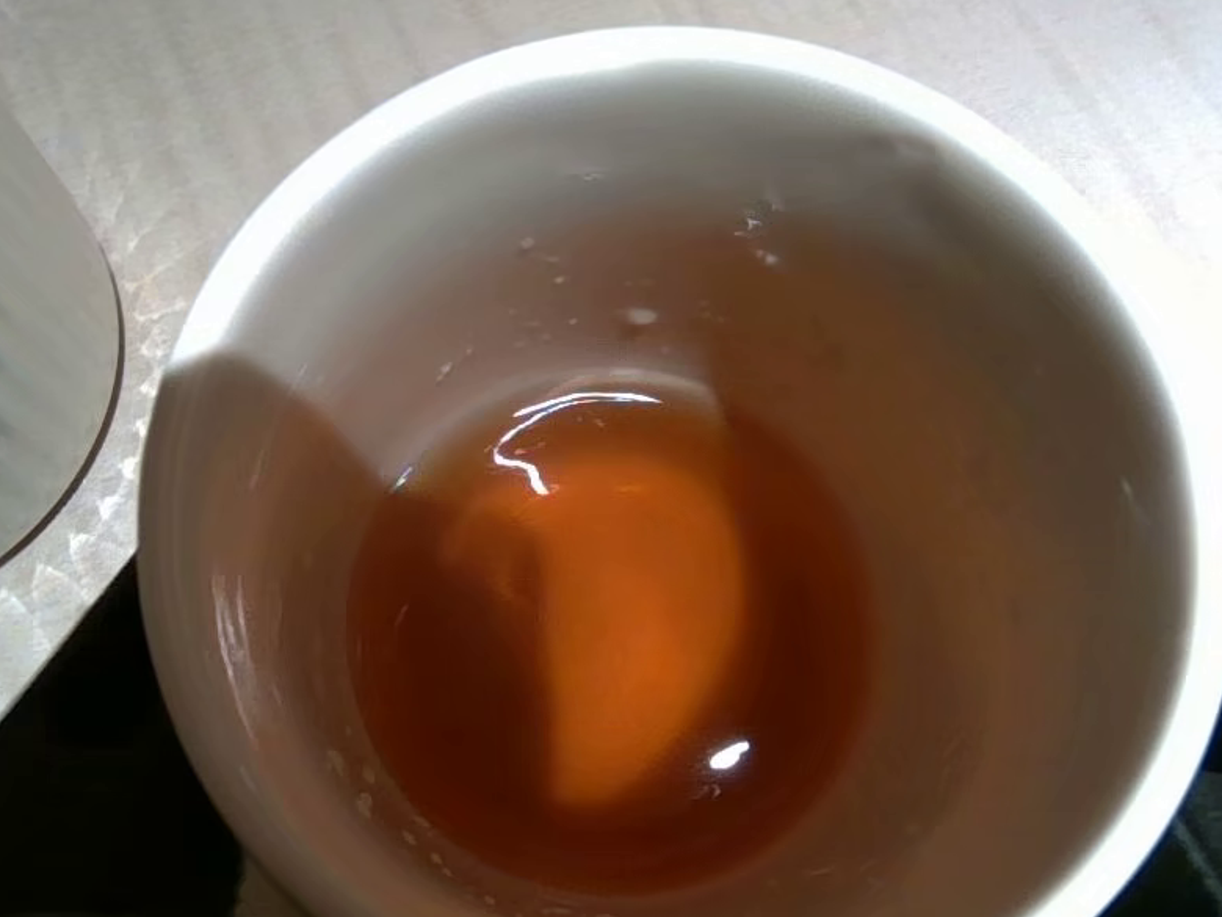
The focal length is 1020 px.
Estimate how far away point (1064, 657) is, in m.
0.098
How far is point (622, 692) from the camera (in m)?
0.140
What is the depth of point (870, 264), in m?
0.109
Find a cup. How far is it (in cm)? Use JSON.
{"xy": [962, 383], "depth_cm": 11.0}
